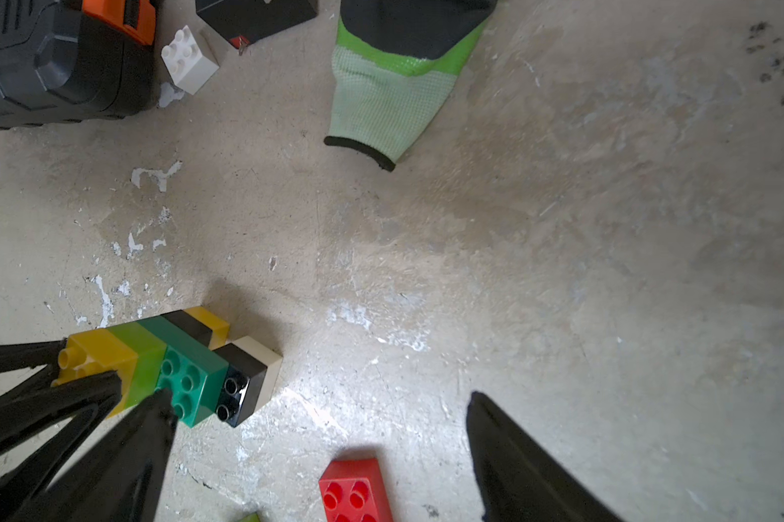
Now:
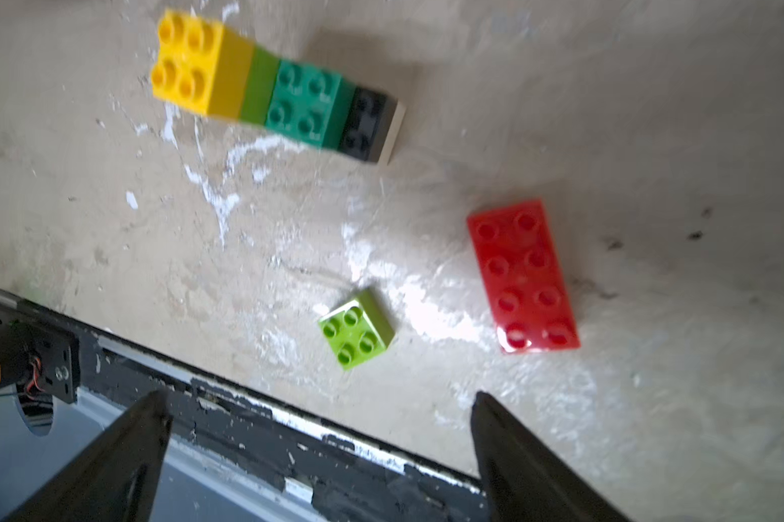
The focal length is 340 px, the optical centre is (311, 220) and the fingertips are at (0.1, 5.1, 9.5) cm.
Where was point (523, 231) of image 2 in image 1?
[355, 507]
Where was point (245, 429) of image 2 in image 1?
out of view
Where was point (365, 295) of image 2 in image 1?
[253, 518]
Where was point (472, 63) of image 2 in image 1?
[329, 336]
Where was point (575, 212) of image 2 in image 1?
[404, 477]
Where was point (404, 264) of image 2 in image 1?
[284, 496]
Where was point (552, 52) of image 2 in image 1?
[381, 344]
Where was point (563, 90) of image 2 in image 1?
[389, 376]
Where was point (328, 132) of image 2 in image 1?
[199, 414]
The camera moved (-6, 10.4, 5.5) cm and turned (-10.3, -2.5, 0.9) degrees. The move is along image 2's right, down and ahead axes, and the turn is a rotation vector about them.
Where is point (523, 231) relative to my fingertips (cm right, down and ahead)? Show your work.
In image 1: (355, 507)
Lens distortion: small, but non-square pixels can throw off triangulation
Estimated depth ≈ 15.1 cm
Right of the camera = (x − centre x) × depth / focal length = (523 − 311) × 15.1 / 340 = 9.4 cm
Down from the camera = (y − centre y) × depth / focal length = (231 − 220) × 15.1 / 340 = 0.5 cm
From the fingertips = (right, down, depth) − fingertips = (9.4, 0.5, 15.1) − (0.1, 5.1, 9.5) = (9.3, -4.6, 5.6) cm
Is that point where the fingertips would close? no
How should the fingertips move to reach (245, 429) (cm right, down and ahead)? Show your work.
In image 1: out of view, so can't triangulate
Estimated depth ≈ 26.8 cm
Right of the camera ≈ -5.3 cm
Down from the camera ≈ 15.4 cm
From the fingertips = (right, down, depth) − fingertips = (-5.3, 15.4, 26.8) − (0.1, 5.1, 9.5) = (-5.4, 10.3, 17.3) cm
Is that point where the fingertips would close? no
